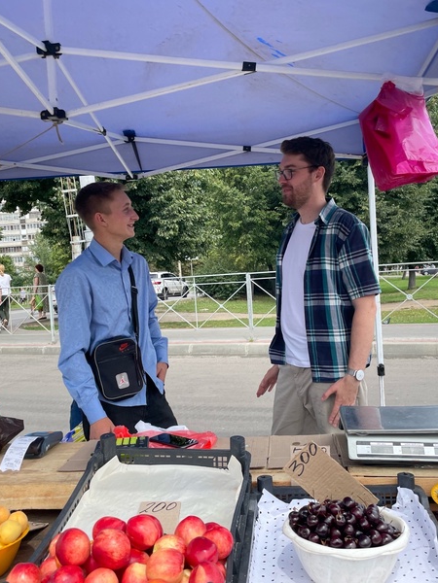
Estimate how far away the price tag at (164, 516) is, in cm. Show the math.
Edges: (138, 513), (180, 513)
Actual span ≈ 12.7 cm
Span in pixels = 180 − 138 = 42 px
Focal length ≈ 550 px
Depth = focal length × actual span / span in pixels = 550 × 12.7 / 42 = 166.3 cm
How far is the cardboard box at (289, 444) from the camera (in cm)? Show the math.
Edges: (267, 454), (340, 451)
Actual span ≈ 29.6 cm
Span in pixels = √((340 − 267)² + (454 − 451)²) = 73 px
Depth = focal length × actual span / span in pixels = 550 × 29.6 / 73 = 223.0 cm
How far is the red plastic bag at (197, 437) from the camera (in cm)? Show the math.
Edges: (139, 436), (217, 439)
Actual span ≈ 31.0 cm
Span in pixels = √((217 − 139)² + (439 − 436)²) = 78 px
Depth = focal length × actual span / span in pixels = 550 × 31.0 / 78 = 218.6 cm
